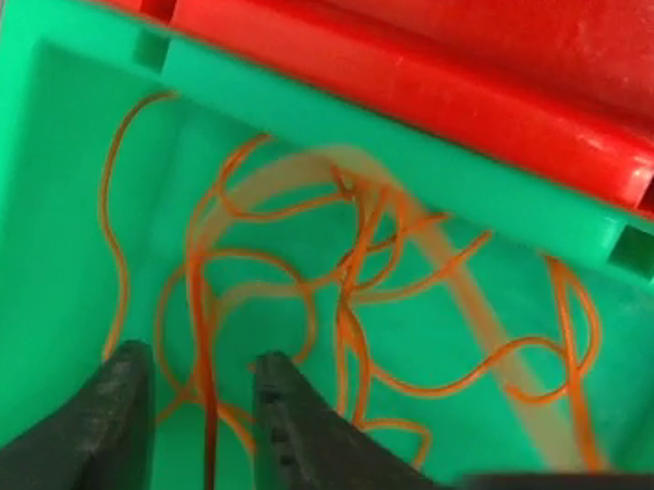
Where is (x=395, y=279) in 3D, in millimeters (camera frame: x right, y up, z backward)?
(18, -9, -219)

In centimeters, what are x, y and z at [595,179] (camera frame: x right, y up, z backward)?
(4.0, 1.0, -12.6)

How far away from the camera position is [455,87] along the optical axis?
0.130m

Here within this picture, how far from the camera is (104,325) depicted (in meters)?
0.226

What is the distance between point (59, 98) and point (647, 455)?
6.16 inches

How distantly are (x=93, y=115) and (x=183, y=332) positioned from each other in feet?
0.280

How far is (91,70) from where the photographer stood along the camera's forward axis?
0.554ft

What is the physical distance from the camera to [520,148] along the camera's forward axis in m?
0.128

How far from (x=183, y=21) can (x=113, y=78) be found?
4.5cm

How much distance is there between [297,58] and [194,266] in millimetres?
110

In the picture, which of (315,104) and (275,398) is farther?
(315,104)

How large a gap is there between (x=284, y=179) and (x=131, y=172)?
43 mm

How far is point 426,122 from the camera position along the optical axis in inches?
5.20

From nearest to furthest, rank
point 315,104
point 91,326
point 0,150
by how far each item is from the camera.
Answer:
point 315,104, point 0,150, point 91,326

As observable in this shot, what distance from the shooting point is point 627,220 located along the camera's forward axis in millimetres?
127

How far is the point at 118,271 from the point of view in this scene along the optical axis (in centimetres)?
21.3

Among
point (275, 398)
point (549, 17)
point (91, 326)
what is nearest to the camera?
point (275, 398)

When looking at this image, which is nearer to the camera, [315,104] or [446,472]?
[315,104]

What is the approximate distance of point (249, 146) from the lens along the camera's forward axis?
0.725 feet

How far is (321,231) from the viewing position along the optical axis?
22.3 centimetres

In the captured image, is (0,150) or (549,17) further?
(549,17)

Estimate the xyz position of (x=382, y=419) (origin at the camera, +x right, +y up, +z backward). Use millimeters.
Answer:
(15, -48, -224)

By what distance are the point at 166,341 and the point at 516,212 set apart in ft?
0.461
